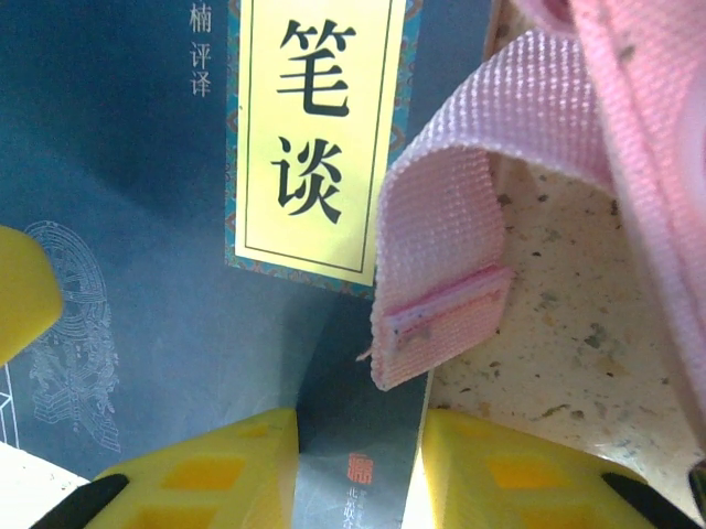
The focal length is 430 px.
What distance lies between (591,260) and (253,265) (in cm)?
6.3

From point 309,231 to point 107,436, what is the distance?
8.9 centimetres

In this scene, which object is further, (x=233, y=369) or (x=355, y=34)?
(x=233, y=369)

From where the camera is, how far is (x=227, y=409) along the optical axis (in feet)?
0.330

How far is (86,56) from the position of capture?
0.088 metres

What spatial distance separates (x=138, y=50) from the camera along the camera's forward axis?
83 mm

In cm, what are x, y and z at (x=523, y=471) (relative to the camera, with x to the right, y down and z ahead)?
(2.7, 3.2, 6.8)

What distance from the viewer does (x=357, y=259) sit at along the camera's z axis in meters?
0.078

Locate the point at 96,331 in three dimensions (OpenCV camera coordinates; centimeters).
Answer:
(-6.5, 1.6, 10.8)

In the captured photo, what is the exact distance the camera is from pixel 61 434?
0.125 m

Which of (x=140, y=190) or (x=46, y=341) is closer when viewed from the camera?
(x=140, y=190)

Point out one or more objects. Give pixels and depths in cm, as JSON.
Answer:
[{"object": "loose pink strap", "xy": [441, 254], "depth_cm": 6.7}, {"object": "yellow label", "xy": [314, 132], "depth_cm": 7.5}]

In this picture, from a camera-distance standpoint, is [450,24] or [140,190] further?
[140,190]

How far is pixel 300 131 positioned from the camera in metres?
0.076

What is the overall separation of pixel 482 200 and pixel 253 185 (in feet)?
0.138

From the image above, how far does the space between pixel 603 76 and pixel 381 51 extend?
3.2cm

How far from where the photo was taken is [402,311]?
67mm

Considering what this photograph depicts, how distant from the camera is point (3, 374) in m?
0.126
